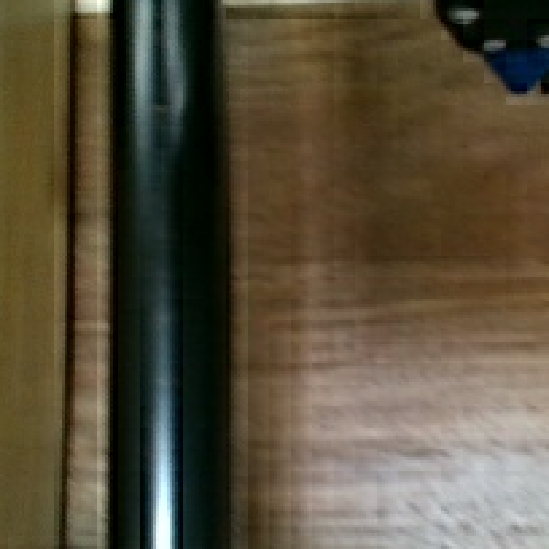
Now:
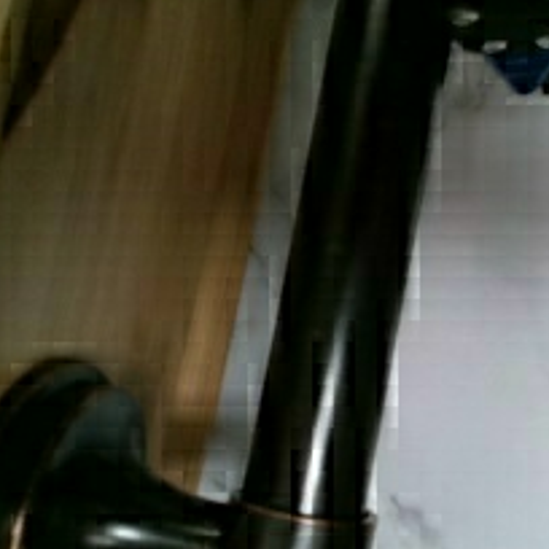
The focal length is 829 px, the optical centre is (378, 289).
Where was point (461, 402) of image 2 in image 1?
out of view
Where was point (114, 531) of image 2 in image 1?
out of view
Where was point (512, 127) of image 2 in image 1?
out of view
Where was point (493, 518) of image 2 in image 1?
out of view
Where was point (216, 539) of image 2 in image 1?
out of view
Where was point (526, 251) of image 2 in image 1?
out of view
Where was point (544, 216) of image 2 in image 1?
out of view
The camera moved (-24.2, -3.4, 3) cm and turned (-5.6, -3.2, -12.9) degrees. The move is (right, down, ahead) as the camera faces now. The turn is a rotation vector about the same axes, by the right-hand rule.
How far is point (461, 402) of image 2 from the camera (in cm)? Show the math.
Same point in image 1: out of view, so can't triangulate
Depth: about 21.5 cm
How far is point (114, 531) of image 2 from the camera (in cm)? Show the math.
Same point in image 1: out of view, so can't triangulate
Depth: about 12.2 cm
